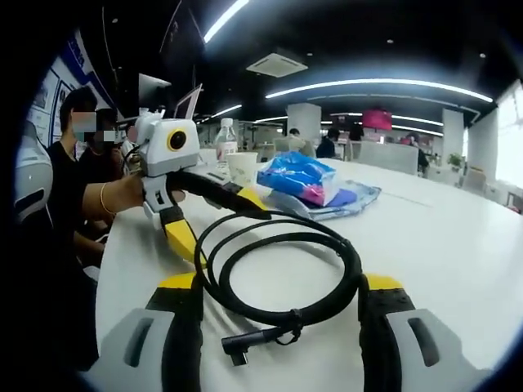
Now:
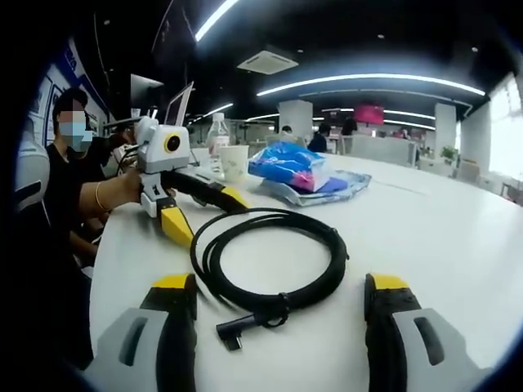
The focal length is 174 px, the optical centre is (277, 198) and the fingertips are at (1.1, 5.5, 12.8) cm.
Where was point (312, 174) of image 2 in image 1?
[323, 188]
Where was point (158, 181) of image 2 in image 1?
[162, 186]
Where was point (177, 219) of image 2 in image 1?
[184, 235]
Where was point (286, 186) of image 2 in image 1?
[295, 199]
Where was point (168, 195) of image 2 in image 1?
[174, 204]
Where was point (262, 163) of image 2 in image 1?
[271, 174]
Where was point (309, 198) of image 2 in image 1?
[318, 213]
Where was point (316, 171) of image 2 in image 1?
[326, 184]
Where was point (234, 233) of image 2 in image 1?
[242, 251]
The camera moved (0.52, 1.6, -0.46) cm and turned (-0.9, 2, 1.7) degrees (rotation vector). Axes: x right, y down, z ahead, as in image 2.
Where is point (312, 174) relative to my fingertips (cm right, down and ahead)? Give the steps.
Match in image 1: (323, 188)
Lens distortion: small
Without the rotation = (323, 188) rotated by (0.9, -2, -1.7) degrees = (316, 184)
Disparity in y = 184 - 174 = 10 px
Pixels from centre = 184 - 198 = -14 px
Depth = (focal length · move down - pixels from centre · move ahead) / disparity = (174 · 1.6 - (-14) · (-0.46)) / 10 = (278.4 - 6.44) / 10 = 271.96 / 10 = 27.2 cm
Right of the camera ≈ 5.6 cm
Down from the camera ≈ -3.9 cm
From the fingertips = (right, down, depth) - fingertips = (5.6, -3.9, 27.2) - (1.1, 5.5, 12.8) = (4.5, -9.4, 14.4) cm
Between the fingers? no
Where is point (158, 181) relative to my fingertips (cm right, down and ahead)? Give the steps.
Match in image 1: (162, 186)
Lens distortion: too large to triangulate
Estimated depth ≈ 19.0 cm
Right of the camera ≈ -15.9 cm
Down from the camera ≈ -2.2 cm
From the fingertips = (right, down, depth) - fingertips = (-15.9, -2.2, 19.0) - (1.1, 5.5, 12.8) = (-17.0, -7.7, 6.2) cm
Between the fingers? no
